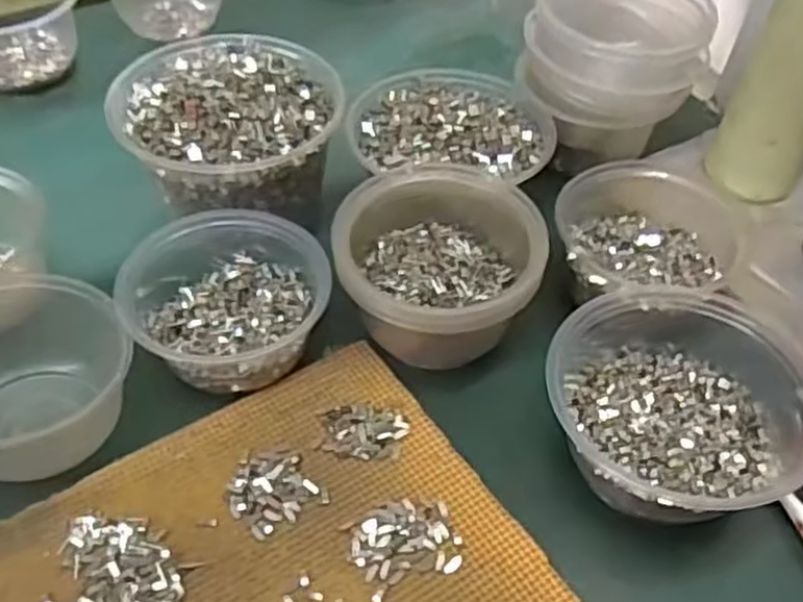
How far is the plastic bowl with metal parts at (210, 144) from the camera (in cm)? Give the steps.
Edge pixels: (104, 114), (343, 114)
Actual size ≈ 15.9 cm
Apparent size = 343 - 104 = 239 px
Focal length ≈ 790 px
Depth = focal length × actual size / apparent size = 790 × 15.9 / 239 = 52.6 cm
